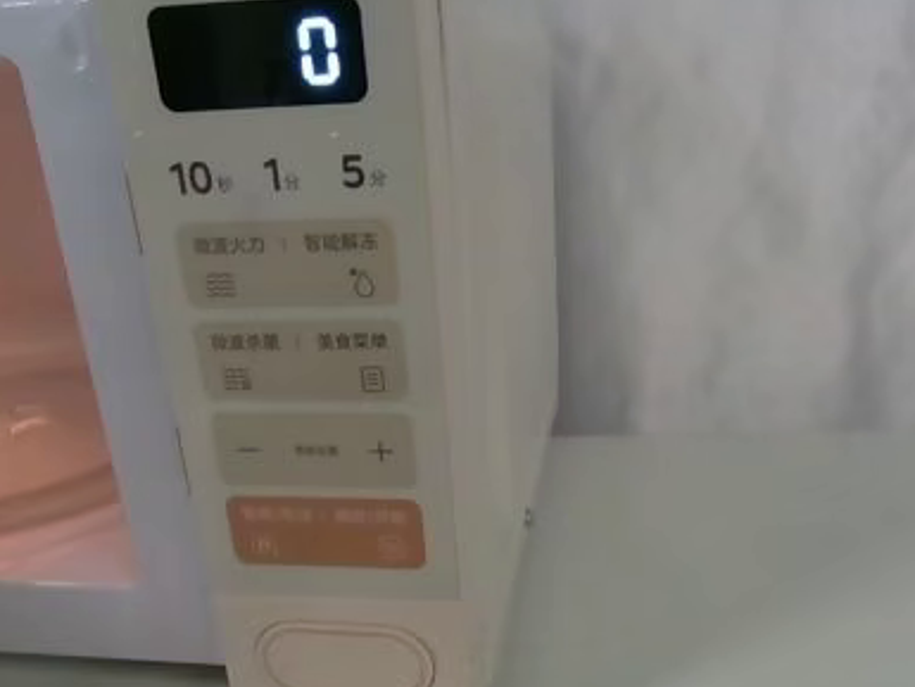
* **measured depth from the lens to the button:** 29 cm.
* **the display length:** 5 cm.
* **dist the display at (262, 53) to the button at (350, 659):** 17 cm.
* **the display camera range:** 22 cm.
